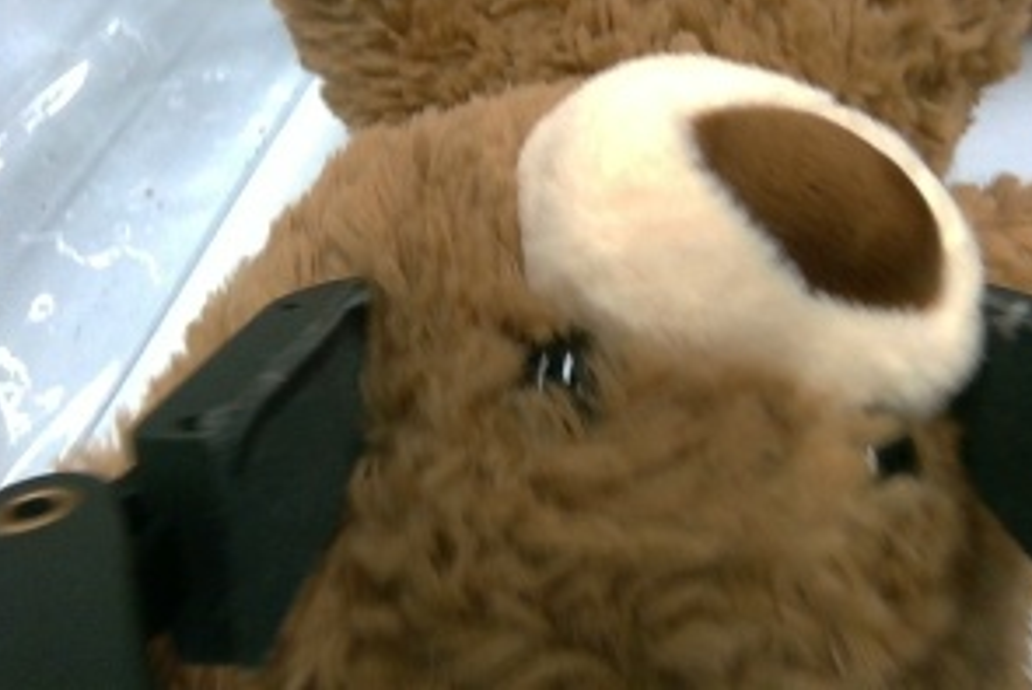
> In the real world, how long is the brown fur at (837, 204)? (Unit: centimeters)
around 3.2 cm
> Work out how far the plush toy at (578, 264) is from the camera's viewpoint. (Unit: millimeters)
90 mm from the camera.
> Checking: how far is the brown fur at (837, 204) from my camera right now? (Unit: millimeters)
Somewhere near 92 mm.
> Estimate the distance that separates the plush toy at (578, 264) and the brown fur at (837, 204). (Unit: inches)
Around 1.3 in, point to point.
